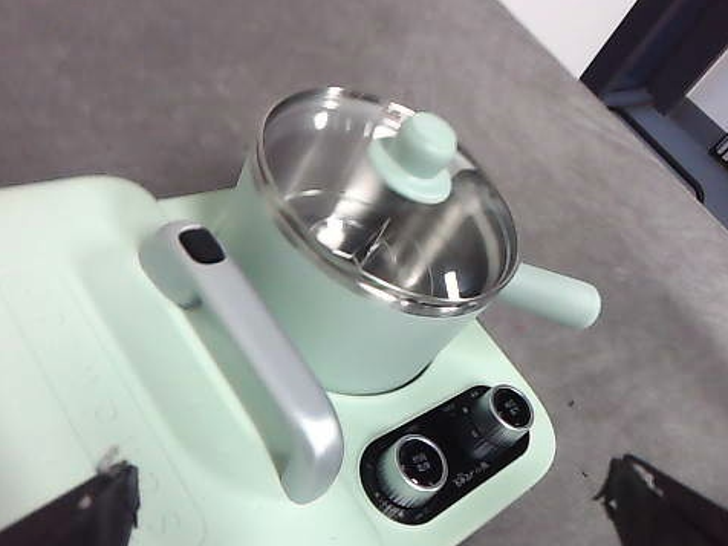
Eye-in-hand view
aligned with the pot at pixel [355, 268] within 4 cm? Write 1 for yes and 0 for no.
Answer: 1
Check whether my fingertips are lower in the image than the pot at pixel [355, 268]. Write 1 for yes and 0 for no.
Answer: 1
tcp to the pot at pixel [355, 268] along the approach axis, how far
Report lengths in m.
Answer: 0.21
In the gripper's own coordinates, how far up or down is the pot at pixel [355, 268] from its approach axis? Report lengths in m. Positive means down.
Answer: 0.02
